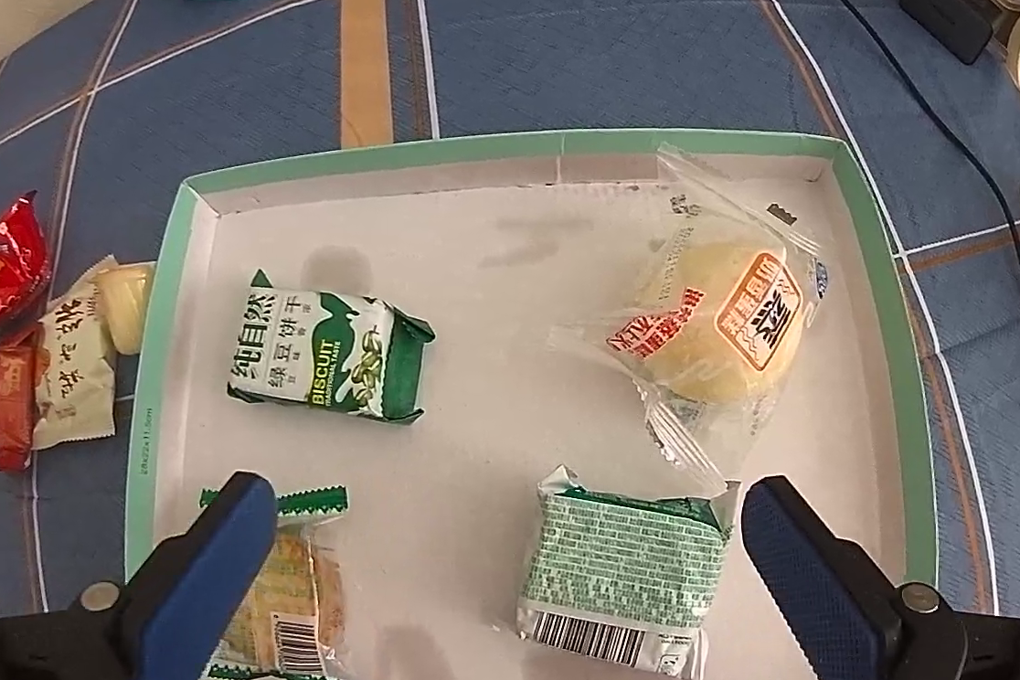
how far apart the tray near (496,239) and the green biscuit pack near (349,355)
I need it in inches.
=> Around 3.0 inches
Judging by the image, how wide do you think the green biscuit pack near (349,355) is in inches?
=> Around 1.5 inches
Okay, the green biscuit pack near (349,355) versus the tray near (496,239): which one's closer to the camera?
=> The green biscuit pack
